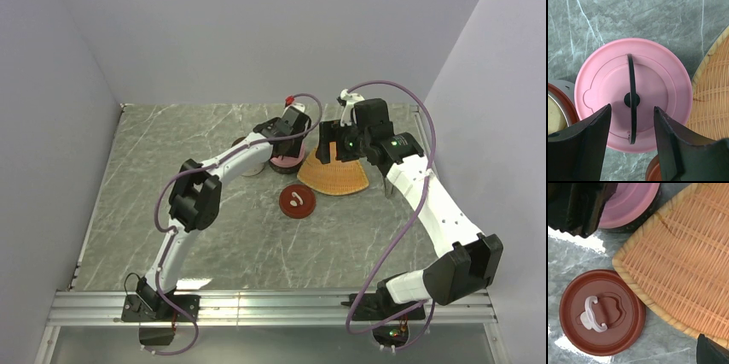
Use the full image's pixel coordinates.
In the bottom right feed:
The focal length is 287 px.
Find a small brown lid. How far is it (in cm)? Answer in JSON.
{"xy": [602, 312], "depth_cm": 37.1}
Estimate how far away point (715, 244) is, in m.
0.350
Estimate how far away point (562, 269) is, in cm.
39.9
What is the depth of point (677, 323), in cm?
34.6
